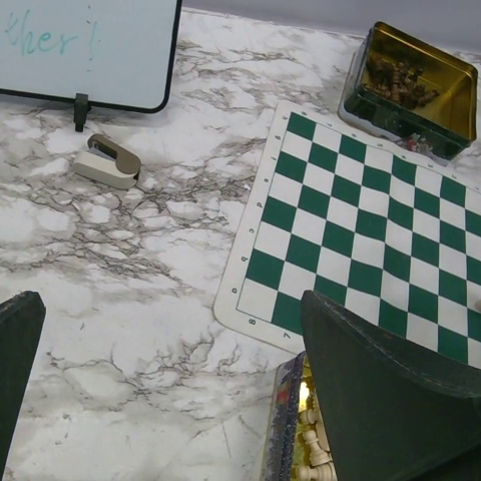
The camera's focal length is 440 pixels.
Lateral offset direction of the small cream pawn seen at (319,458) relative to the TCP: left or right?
right
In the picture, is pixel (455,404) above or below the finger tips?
below
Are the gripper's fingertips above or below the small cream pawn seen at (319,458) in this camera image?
above
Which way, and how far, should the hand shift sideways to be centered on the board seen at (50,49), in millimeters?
left: 134 mm
